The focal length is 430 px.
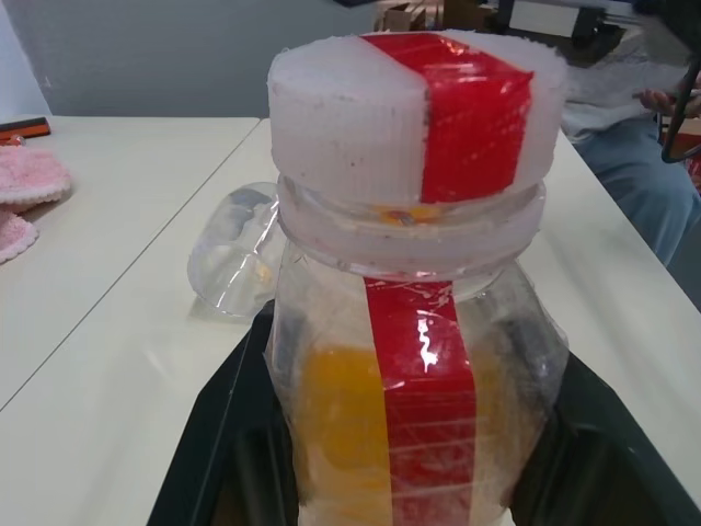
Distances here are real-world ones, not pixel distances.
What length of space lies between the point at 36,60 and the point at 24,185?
1.603ft

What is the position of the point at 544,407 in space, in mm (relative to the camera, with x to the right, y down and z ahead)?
(28, 20, 61)

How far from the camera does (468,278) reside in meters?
0.062

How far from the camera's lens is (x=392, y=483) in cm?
6.1

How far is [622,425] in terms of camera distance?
0.059m

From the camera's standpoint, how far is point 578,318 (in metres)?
0.260

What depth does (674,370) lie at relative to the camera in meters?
0.224

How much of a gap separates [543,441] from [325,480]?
0.032 metres

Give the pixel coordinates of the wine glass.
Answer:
[228, 266]

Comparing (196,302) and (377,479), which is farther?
(196,302)

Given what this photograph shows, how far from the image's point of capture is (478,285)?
6.2 cm

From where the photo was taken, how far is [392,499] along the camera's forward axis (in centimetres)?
6.2

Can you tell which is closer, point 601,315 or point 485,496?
point 485,496

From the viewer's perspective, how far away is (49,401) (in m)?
0.224

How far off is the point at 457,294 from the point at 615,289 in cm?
26.9

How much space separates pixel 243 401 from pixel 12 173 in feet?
1.425

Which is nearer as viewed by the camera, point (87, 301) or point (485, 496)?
point (485, 496)

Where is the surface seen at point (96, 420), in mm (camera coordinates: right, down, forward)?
(-128, 78, 214)
